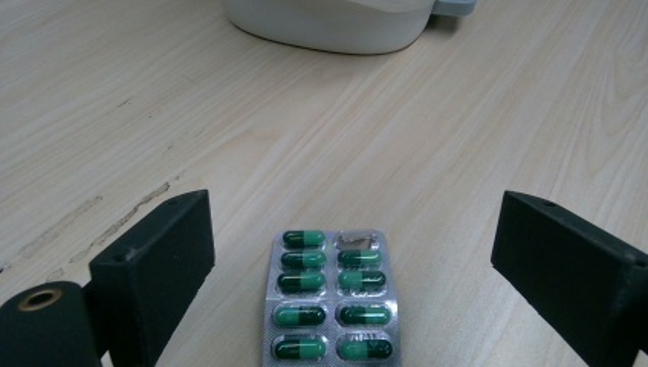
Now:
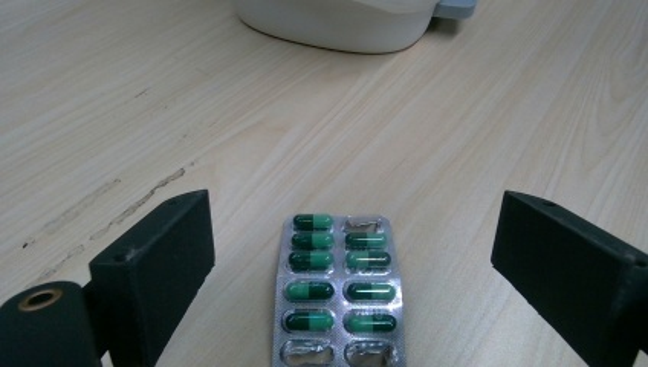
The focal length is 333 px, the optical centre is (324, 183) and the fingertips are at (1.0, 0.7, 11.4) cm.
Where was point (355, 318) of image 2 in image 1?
[348, 345]
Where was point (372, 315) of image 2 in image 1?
[366, 341]
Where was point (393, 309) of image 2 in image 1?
[389, 333]
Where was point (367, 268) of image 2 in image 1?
[361, 289]
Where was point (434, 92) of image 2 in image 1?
[432, 94]
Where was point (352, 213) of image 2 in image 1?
[345, 227]
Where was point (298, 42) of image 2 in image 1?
[289, 43]
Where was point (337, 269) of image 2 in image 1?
[329, 290]
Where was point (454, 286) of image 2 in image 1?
[454, 304]
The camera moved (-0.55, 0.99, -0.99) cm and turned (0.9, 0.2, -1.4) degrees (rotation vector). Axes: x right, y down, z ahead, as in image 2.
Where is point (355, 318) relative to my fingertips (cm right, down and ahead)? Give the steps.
Same point in image 1: (348, 345)
Lens distortion: small
Corrected for the turn = (348, 345) rotated by (-0.9, -0.2, 1.4) degrees = (343, 352)
Shift in y = 352 − 318 = 34 px
Pixels from centre = 352 − 183 = 169 px
Depth = (focal length × move down − pixels from centre × move ahead) / shift = (333 × 0.99 − 169 × (-0.99)) / 34 = (329.67 − (-167.31)) / 34 = 496.98 / 34 = 14.6 cm
Right of the camera = (x − centre x) × depth / focal length = (355 − 324) × 14.6 / 333 = 1.4 cm
Down from the camera = (y − centre y) × depth / focal length = (318 − 183) × 14.6 / 333 = 5.9 cm
Offset = (right, down, depth) − fingertips = (1.4, 5.9, 14.6) − (1.0, 0.7, 11.4) = (0.4, 5.2, 3.2) cm
Between the fingers? no
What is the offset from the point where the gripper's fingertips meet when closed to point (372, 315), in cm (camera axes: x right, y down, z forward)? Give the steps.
Same point in image 1: (366, 341)
Lens distortion: small
Corrected for the turn = (366, 341) rotated by (-0.9, -0.2, 1.4) degrees = (361, 348)
Shift in y = 348 − 315 = 33 px
Pixels from centre = 348 − 183 = 165 px
Depth = (focal length × move down − pixels from centre × move ahead) / shift = (333 × 0.99 − 165 × (-0.99)) / 33 = (329.67 − (-163.35)) / 33 = 493.02 / 33 = 14.9 cm
Right of the camera = (x − centre x) × depth / focal length = (372 − 324) × 14.9 / 333 = 2.1 cm
Down from the camera = (y − centre y) × depth / focal length = (315 − 183) × 14.9 / 333 = 5.9 cm
Offset = (right, down, depth) − fingertips = (2.1, 5.9, 14.9) − (1.0, 0.7, 11.4) = (1.1, 5.2, 3.5) cm
Between the fingers? no
